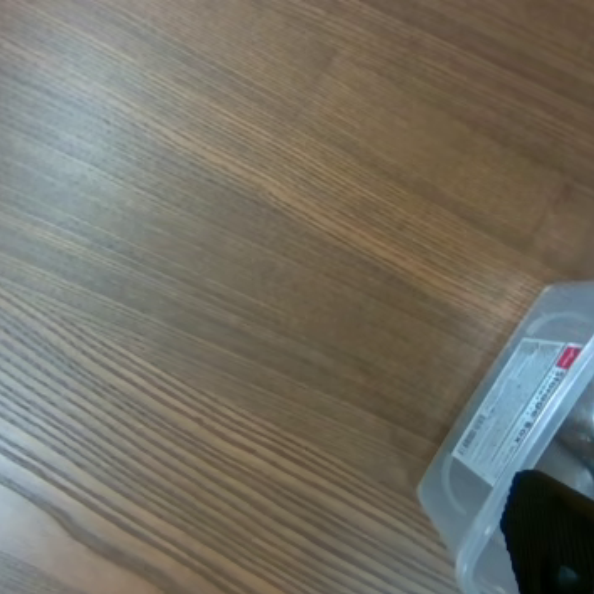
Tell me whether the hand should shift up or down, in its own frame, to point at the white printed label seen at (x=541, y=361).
It's down.
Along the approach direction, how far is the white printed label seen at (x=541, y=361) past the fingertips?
About 0.171 m, forward only.
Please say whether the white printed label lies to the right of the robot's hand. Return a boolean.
true
